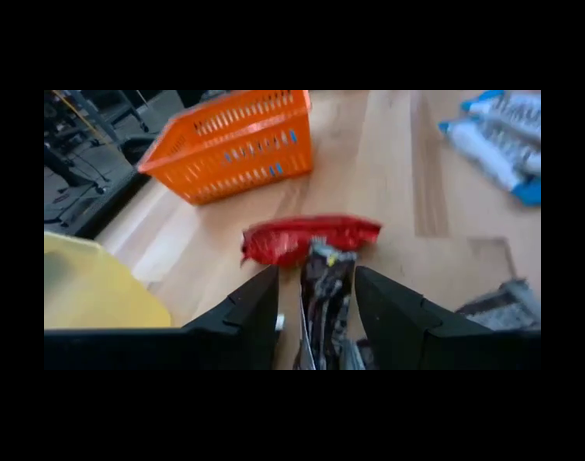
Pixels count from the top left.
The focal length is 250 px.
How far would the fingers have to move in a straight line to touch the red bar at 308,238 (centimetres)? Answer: 4.1
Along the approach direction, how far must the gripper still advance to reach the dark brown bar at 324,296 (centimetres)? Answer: 0.7
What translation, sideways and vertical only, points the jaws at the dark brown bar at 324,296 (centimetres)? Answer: right by 0.4; down by 1.5
